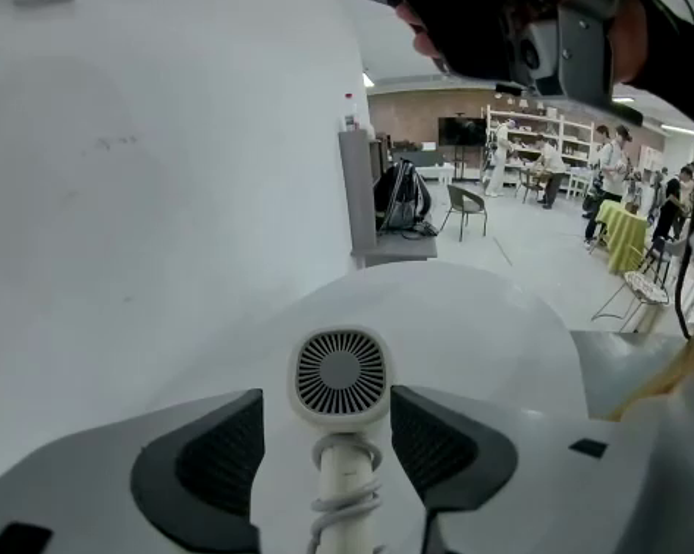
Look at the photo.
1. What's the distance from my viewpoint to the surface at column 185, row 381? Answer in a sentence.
The photo places the surface at column 185, row 381 at a depth of 11.7 inches.
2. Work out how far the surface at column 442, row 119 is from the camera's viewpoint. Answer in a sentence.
In this image, the depth of the surface at column 442, row 119 is roughly 153.5 inches.
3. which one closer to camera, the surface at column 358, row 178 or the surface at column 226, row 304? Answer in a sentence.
In this photo, of the surface at column 358, row 178 and the surface at column 226, row 304, the one closer to the camera is the surface at column 226, row 304.
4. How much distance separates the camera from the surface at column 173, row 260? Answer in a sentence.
The z-distance from the camera to the surface at column 173, row 260 is 10.9 inches.
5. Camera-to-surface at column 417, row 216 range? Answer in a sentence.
Relative to the camera, the surface at column 417, row 216 sits at a depth of 48.5 inches.
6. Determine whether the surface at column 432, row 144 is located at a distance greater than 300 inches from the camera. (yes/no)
No
